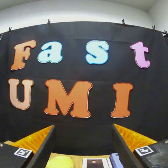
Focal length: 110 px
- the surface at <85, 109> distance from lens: 826 mm.
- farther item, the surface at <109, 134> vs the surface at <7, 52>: The surface at <7, 52>.
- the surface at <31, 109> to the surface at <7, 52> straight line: 814 mm.
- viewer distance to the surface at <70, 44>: 931 mm.
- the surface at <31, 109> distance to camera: 852 mm.
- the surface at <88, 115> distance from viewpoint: 817 mm.
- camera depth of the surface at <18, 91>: 892 mm.
